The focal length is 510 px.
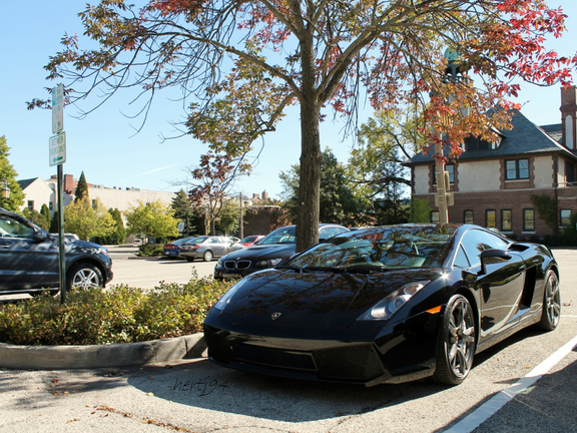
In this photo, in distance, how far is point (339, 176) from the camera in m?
49.2

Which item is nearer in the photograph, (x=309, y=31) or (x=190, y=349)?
(x=190, y=349)

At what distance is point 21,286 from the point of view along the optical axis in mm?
8473

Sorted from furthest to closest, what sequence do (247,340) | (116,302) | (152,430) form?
(116,302) > (247,340) > (152,430)

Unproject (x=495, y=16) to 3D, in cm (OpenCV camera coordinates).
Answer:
(303, -292, 741)

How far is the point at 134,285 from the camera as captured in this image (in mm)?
12946

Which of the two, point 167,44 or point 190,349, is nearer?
point 190,349

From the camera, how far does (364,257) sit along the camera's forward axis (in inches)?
189

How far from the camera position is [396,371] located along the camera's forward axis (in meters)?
3.52

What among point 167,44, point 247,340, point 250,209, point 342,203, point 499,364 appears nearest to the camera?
point 247,340

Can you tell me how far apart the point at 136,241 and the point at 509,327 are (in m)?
67.5

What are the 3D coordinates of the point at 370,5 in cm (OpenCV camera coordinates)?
(150, -387, 934)

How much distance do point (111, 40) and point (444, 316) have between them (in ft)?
20.5

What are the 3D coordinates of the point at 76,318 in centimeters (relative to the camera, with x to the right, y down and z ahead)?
(-210, 101, 511)

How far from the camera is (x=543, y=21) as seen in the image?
678cm

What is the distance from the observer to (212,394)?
12.6 feet

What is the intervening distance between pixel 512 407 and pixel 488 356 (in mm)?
1551

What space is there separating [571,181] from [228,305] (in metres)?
45.2

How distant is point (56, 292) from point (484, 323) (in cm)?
714

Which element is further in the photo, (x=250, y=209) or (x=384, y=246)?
(x=250, y=209)

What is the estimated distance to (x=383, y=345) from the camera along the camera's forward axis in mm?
3468

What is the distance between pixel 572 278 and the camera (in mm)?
12370

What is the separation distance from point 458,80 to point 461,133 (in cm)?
101
